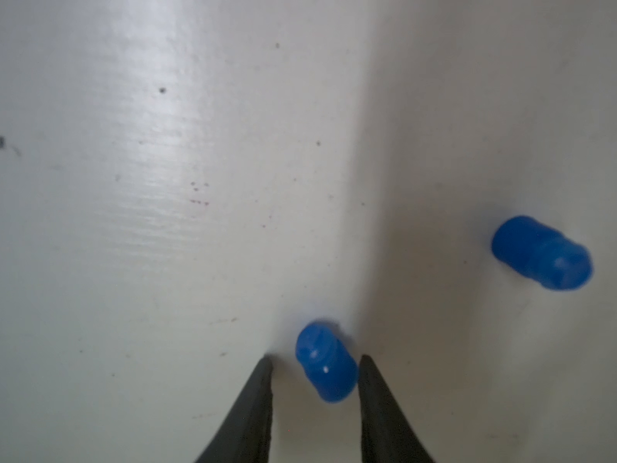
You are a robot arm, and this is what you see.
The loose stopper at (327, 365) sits 2.3 cm from the gripper's fingertips.
